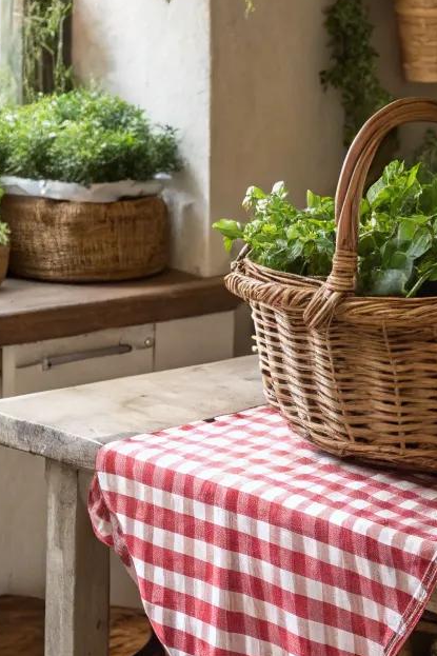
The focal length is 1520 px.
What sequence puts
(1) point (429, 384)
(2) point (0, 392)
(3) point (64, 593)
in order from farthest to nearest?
(2) point (0, 392) → (3) point (64, 593) → (1) point (429, 384)

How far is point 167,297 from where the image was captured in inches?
109

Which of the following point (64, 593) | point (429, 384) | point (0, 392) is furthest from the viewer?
point (0, 392)

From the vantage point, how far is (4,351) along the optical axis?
8.52 feet

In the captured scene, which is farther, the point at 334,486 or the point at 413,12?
the point at 413,12

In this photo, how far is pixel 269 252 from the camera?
5.67ft

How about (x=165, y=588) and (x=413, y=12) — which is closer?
(x=165, y=588)

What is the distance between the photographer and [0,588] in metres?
2.68

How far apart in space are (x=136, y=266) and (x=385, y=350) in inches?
53.0

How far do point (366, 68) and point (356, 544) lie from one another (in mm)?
1599

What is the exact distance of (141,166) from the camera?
2.84 m

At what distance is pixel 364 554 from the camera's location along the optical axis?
1.53 meters

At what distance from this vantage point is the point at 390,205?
5.82 ft

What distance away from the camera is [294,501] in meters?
1.61

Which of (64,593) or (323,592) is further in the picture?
(64,593)

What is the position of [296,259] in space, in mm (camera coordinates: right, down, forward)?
(88, -77, 1721)

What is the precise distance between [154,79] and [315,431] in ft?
4.56

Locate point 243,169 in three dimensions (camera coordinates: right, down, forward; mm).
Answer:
(48, -303, 2914)

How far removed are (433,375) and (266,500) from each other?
0.73ft

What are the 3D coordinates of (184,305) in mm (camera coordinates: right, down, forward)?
(-61, -41, 2790)

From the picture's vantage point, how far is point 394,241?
1.67 m

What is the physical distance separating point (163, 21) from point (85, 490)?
121 centimetres

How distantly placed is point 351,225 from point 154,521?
433 mm
